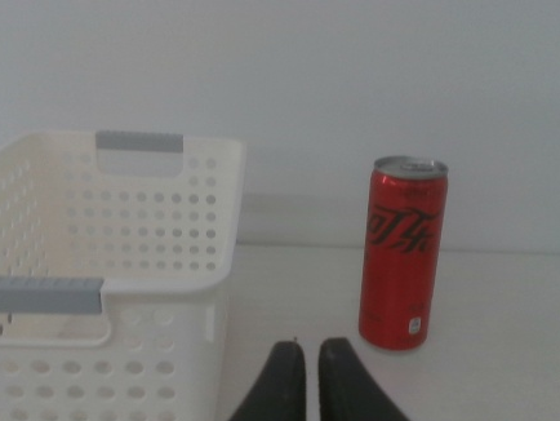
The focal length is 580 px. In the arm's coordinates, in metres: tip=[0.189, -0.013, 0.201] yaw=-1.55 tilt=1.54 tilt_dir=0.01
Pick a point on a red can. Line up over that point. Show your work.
Red can: at (403, 253)
Going straight down, the gripper lands: below the picture
Gap right in the picture: about 0.082 m
Gap up in the picture: about 0.283 m
Picture right, in the arm's axes = (cos(yaw), sin(yaw)) = (cos(-1.55), sin(-1.55)) = (0.021, -1.000)
Picture up, in the arm's axes = (-sin(yaw), cos(yaw)) = (1.000, 0.021)
Move = gap right * picture right + gap up * picture up = 0.082 * (0.021, -1.000) + 0.283 * (1.000, 0.021) = (0.285, -0.076) m
Goal = tip + move = (0.189, -0.013) + (0.285, -0.076) = (0.474, -0.089) m
Distance to move = sqrt(0.285^2 + (-0.076)^2) = 0.295 m
Already lined up (within 0.02 m)? 0.295 >= 0.02, so no
